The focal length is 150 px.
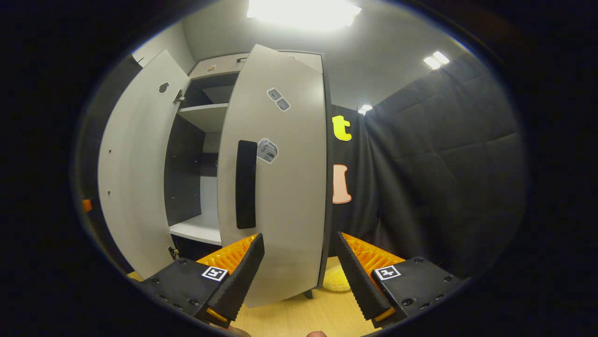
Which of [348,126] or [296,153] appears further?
[348,126]

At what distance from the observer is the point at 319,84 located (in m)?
0.374

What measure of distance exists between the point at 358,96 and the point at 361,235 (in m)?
1.538

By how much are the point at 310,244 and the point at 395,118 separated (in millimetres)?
1045

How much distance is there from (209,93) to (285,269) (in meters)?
0.792

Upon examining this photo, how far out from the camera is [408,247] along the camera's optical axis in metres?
0.646

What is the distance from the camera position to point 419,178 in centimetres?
66.5

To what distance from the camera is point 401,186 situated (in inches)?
31.62

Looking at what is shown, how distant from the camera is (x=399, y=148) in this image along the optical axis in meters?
0.826

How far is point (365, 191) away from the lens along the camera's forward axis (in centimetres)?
103.0

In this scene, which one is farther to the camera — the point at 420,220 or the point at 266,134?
the point at 420,220

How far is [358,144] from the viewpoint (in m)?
1.130

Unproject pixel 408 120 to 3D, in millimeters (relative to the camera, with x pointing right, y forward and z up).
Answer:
(718, 724, 384)

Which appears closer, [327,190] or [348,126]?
[327,190]

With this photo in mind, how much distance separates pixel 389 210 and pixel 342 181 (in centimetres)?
43.3

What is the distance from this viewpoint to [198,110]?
0.387 meters

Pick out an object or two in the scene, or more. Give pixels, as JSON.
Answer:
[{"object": "grey cabinet", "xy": [280, 61]}, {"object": "black handle", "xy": [246, 183]}]

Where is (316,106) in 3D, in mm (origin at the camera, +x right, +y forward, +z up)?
(47, 362, 200)
